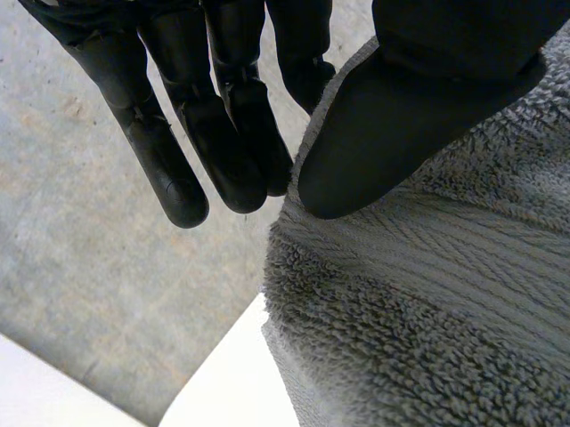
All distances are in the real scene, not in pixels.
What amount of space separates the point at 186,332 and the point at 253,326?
12.2 centimetres

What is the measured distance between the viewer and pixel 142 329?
0.56 metres

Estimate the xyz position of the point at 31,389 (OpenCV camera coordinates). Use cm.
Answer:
(-36.2, 24.7, 49.4)

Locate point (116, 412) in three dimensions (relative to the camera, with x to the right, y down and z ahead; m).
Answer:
(-0.262, 0.304, 0.536)

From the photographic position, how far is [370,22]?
25.11 inches

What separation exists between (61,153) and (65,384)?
1.140 feet

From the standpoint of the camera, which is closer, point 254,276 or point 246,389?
point 246,389

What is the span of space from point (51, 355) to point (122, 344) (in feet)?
0.33

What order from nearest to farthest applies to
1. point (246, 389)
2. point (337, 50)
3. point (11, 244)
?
point (246, 389) → point (11, 244) → point (337, 50)

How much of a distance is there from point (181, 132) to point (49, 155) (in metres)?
0.20

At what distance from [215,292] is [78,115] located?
34.8cm

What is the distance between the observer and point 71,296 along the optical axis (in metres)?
0.53

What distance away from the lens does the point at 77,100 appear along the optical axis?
1.729ft

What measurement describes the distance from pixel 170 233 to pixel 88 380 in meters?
0.26

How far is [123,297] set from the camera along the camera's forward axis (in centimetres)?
54.9

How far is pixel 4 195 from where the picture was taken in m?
0.51

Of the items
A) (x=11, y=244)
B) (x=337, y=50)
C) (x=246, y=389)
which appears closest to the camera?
(x=246, y=389)

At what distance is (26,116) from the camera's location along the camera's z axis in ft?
1.68

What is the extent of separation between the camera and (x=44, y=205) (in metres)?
0.52

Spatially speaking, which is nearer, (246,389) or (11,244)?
(246,389)

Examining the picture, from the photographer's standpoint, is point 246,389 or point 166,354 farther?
point 166,354

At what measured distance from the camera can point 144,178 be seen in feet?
1.81

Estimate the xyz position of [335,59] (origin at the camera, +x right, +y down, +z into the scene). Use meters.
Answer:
(0.088, -0.282, 0.622)
